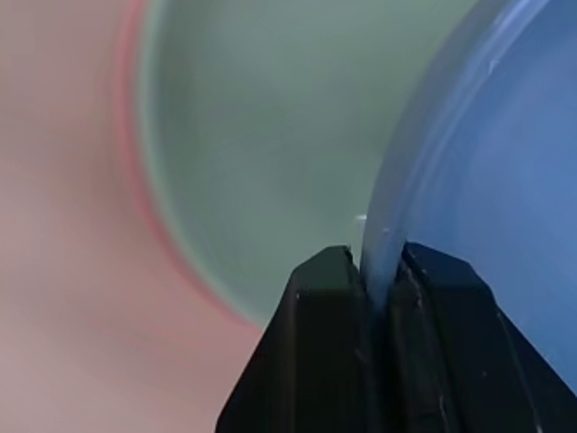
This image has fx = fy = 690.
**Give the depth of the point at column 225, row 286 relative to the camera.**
Somewhere near 7.9 inches.

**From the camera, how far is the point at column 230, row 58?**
7.8 inches, roughly.

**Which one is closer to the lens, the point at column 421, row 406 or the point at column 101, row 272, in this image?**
The point at column 421, row 406, it seems.

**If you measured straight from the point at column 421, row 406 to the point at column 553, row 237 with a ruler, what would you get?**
2.7 inches or so.

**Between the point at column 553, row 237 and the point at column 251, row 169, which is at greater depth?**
Looks like the point at column 251, row 169.

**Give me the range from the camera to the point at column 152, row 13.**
The camera is 7.3 inches from the point at column 152, row 13.

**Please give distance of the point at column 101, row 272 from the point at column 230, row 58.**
About 2.8 inches.

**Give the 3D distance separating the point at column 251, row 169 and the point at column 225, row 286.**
approx 1.4 inches

